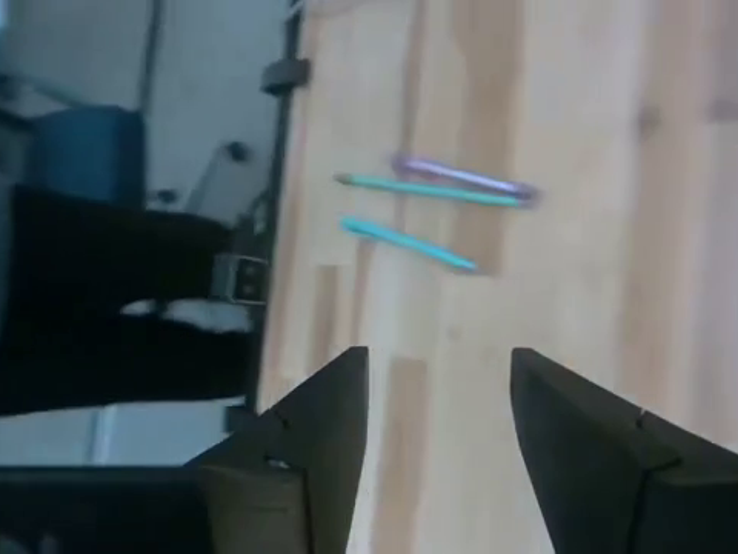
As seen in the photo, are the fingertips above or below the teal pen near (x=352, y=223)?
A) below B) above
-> A
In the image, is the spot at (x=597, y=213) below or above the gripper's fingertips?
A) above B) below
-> A
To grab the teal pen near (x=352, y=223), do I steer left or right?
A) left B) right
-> A
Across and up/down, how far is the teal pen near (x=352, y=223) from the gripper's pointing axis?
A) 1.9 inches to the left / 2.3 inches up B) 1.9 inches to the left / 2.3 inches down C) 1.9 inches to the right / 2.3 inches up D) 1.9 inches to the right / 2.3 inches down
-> B
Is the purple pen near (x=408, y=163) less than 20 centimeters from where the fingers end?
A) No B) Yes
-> A
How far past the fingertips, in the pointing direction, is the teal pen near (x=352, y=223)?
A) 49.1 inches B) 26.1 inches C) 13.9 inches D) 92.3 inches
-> C
